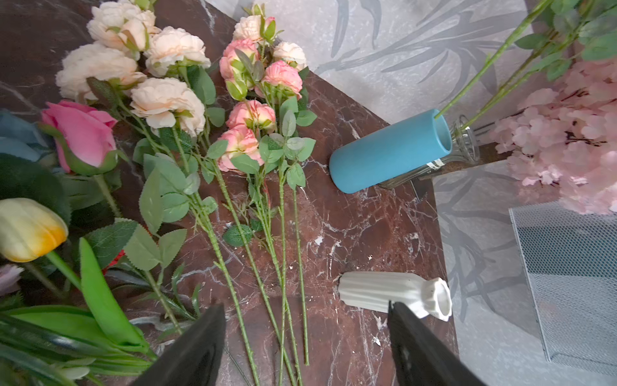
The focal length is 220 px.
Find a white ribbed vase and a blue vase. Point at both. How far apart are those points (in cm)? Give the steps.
White ribbed vase: at (367, 290), depth: about 37.1 cm
Blue vase: at (414, 141), depth: about 33.9 cm
Gap across the image: about 24.1 cm
Depth gap = 37.1 - 33.9 = 3.2 cm
Total distance = sqrt(gap across the image^2 + depth gap^2) = sqrt(24.1^2 + 3.2^2) = 24.3 cm
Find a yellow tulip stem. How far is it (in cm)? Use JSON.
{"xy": [54, 258], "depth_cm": 16.9}
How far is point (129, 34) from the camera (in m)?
0.236
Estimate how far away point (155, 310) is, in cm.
25.0
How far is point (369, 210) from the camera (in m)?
0.538
